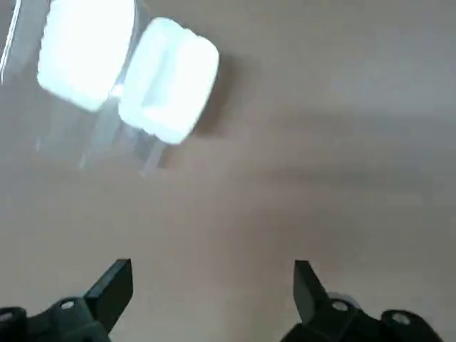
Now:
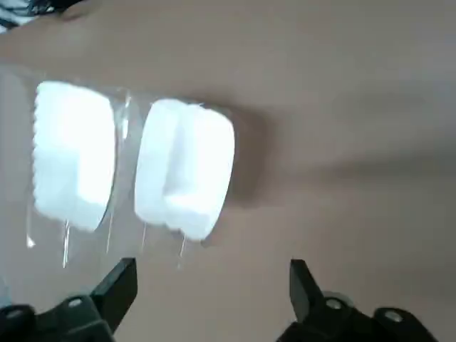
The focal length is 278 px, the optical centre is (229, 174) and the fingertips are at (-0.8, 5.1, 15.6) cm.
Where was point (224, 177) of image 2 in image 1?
[201, 98]
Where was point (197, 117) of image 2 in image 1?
[188, 42]
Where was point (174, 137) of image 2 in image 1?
[163, 55]
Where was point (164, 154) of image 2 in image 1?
[152, 67]
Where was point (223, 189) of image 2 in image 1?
[197, 109]
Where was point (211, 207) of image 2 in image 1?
[182, 124]
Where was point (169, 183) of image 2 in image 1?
[148, 95]
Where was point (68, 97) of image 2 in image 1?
out of view
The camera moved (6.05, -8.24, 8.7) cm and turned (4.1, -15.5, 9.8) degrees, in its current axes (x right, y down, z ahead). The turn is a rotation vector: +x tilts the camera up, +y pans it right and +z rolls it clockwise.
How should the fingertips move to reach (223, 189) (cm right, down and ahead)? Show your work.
In image 1: (197, 109)
Lens distortion: small
Corrected for the turn = (197, 109) rotated by (-4.1, 15.5, -9.8) degrees = (263, 130)
Shift in y = 130 - 189 = -59 px
Pixels from centre = 130 - 174 = -44 px
Depth = (focal length * move down - pixels from centre * move ahead) / shift = (278 * (-8.24) - (-44) * 8.7) / (-59) = (-2290.72 - (-382.8)) / (-59) = -1907.92 / (-59) = 32.3 cm
Right of the camera = (x - centre x) * depth / focal length = (223 - 229) * 32.3 / 278 = -0.7 cm
Down from the camera = (y - centre y) * depth / focal length = (189 - 174) * 32.3 / 278 = 1.7 cm
Offset = (right, down, depth) - fingertips = (-0.7, 1.7, 32.3) - (-0.8, 5.1, 15.6) = (0.1, -3.4, 16.7) cm
Would the fingertips close on that exact spot? no
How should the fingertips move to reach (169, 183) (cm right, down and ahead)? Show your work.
In image 1: (148, 95)
Lens distortion: small
Corrected for the turn = (148, 95) rotated by (-4.1, 15.5, -9.8) degrees = (216, 127)
Shift in y = 127 - 183 = -56 px
Pixels from centre = 127 - 174 = -47 px
Depth = (focal length * move down - pixels from centre * move ahead) / shift = (278 * (-8.24) - (-47) * 8.7) / (-56) = (-2290.72 - (-408.9)) / (-56) = -1881.82 / (-56) = 33.6 cm
Right of the camera = (x - centre x) * depth / focal length = (169 - 229) * 33.6 / 278 = -7.3 cm
Down from the camera = (y - centre y) * depth / focal length = (183 - 174) * 33.6 / 278 = 1.1 cm
Offset = (right, down, depth) - fingertips = (-7.3, 1.1, 33.6) - (-0.8, 5.1, 15.6) = (-6.5, -4.0, 18.0) cm
Would the fingertips close on that exact spot? no
